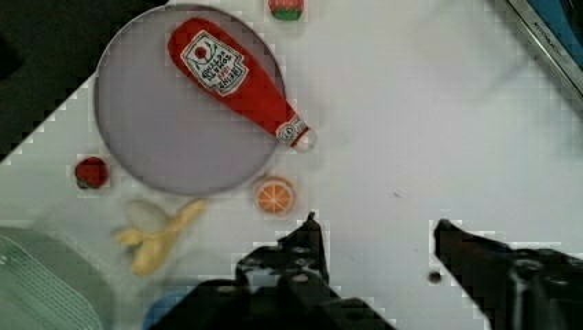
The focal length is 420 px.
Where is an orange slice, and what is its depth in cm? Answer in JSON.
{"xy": [275, 191], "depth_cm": 54.6}
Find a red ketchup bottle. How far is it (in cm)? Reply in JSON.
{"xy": [211, 58], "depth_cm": 48.6}
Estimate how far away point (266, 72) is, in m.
0.51
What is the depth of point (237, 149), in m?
0.55
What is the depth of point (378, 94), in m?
0.56
